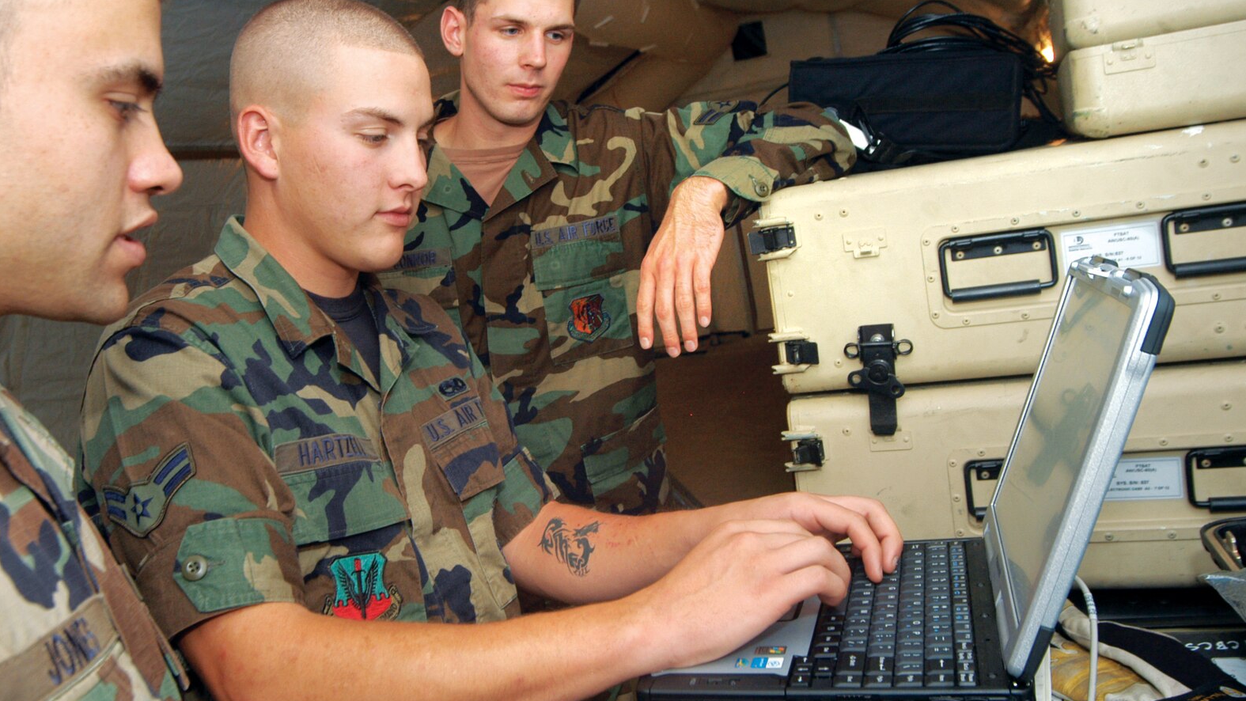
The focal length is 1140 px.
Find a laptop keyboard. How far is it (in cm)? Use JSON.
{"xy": [897, 627], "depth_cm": 86.4}
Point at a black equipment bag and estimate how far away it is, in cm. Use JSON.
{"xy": [935, 90], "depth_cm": 137.7}
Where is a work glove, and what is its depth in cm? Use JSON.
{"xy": [1161, 682], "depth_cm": 87.7}
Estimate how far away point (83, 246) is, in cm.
72.5
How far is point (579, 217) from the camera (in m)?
1.830
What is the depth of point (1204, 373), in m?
1.180
